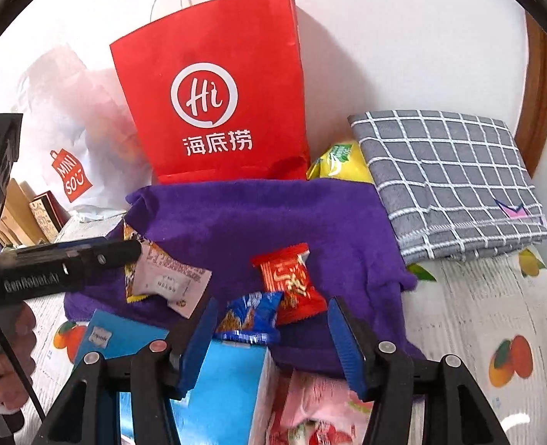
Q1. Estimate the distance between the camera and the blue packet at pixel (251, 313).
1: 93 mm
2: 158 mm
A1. 2

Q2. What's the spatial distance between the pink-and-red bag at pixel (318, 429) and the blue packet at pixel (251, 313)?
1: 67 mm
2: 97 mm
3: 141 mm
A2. 2

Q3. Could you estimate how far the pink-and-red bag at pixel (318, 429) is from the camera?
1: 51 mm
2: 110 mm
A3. 2

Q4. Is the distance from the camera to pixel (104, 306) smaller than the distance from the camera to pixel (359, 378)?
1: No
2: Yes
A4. 1

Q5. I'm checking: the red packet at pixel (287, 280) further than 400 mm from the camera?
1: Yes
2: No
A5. 2

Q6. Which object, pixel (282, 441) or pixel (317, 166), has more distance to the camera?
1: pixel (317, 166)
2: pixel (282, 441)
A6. 1

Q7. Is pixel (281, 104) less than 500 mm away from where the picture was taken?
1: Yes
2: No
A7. 1

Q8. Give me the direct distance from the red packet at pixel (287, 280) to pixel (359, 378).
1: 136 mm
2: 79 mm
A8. 1

